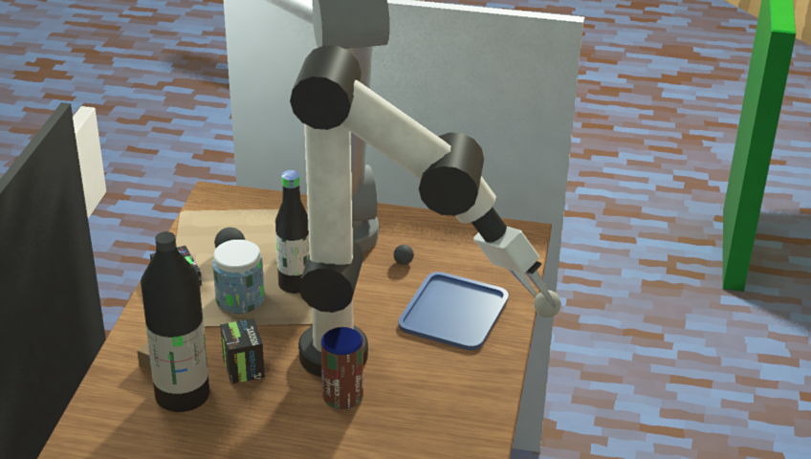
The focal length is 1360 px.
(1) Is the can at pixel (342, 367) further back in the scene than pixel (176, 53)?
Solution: Nope
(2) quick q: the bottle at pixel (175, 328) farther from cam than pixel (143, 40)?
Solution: Nope
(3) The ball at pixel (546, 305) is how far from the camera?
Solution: 2.12 m
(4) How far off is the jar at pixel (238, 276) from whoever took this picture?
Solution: 2.30 m
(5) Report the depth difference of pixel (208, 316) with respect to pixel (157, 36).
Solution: -2.69 m
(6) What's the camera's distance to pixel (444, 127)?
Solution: 2.83 m
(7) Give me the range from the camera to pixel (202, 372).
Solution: 2.14 m
